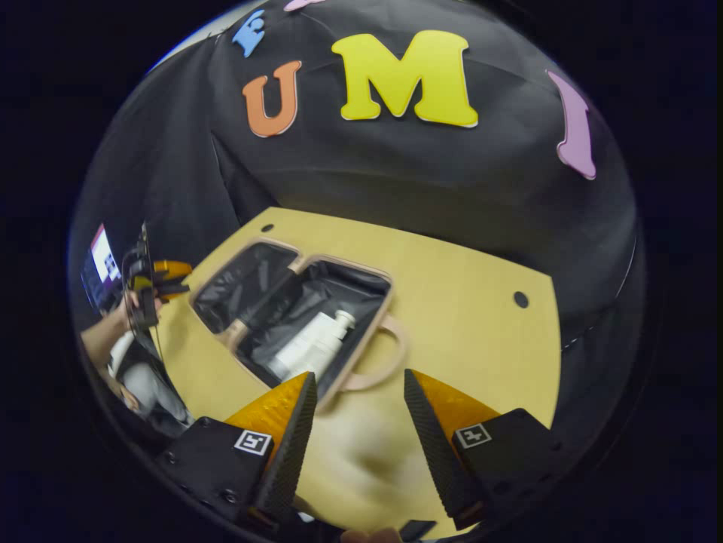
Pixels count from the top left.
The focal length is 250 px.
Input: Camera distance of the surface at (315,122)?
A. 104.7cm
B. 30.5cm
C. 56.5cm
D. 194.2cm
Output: C
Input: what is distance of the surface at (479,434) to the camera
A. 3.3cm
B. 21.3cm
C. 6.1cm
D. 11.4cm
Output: C
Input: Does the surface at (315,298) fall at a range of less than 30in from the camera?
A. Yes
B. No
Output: A
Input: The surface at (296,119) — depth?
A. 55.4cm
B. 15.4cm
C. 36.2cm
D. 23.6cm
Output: A
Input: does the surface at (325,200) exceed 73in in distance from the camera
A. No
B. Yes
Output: A
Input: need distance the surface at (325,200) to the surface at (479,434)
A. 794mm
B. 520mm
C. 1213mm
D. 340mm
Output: A
